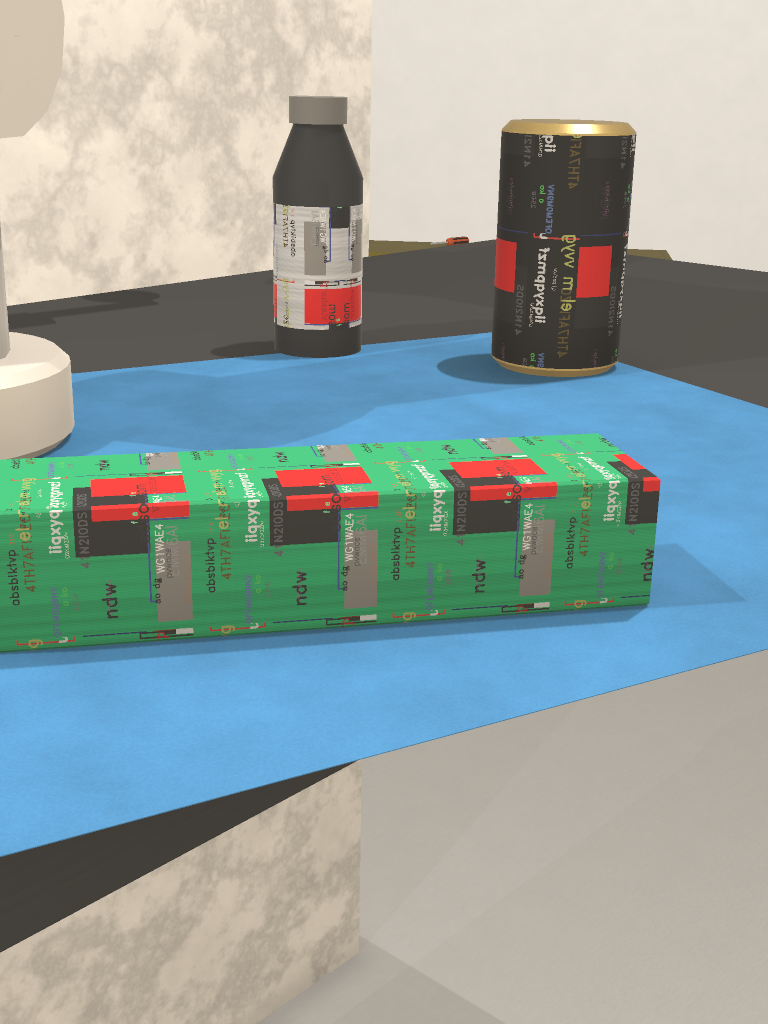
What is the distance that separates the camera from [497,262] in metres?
0.653

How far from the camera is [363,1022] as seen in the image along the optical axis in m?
1.457

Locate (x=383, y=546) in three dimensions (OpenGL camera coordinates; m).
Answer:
(0.000, -0.009, -0.350)

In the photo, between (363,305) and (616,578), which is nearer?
(616,578)

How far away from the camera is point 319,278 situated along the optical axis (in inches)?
26.24

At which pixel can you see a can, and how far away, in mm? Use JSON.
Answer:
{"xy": [561, 245], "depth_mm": 623}

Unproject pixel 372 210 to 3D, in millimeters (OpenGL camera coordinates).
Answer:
(-27, 698, -2983)

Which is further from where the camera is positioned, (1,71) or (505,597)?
(1,71)

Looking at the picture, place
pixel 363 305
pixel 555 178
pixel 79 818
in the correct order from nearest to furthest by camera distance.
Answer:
pixel 79 818 < pixel 555 178 < pixel 363 305

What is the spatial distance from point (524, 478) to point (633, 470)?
1.31 inches

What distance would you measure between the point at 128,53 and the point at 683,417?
2.141 ft

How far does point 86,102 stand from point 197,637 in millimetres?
777

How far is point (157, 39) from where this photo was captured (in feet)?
3.439

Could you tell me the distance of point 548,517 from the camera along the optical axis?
358 mm

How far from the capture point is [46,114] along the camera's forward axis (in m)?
0.989

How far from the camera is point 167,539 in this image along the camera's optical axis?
1.102 ft

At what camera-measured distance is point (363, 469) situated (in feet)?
1.192

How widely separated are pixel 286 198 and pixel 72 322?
175mm
